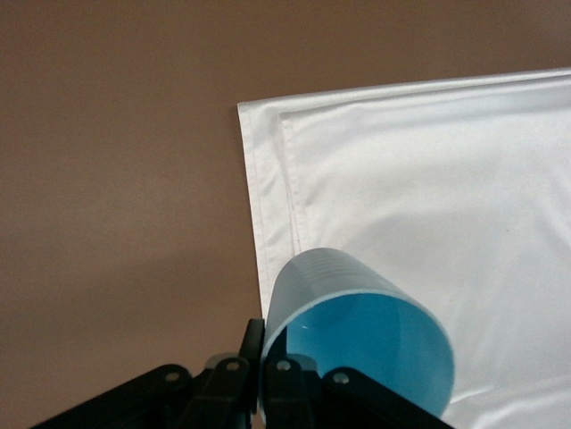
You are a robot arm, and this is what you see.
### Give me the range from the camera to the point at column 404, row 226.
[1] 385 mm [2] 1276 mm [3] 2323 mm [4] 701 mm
[1]

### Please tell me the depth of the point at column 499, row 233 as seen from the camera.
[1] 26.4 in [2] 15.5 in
[2]

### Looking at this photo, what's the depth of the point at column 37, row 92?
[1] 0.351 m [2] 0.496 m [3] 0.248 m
[1]

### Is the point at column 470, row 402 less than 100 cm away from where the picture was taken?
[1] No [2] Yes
[2]

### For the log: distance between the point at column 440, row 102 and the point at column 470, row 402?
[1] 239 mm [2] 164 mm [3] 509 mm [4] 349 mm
[4]

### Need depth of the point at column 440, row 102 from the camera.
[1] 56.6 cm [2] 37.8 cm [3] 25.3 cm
[2]

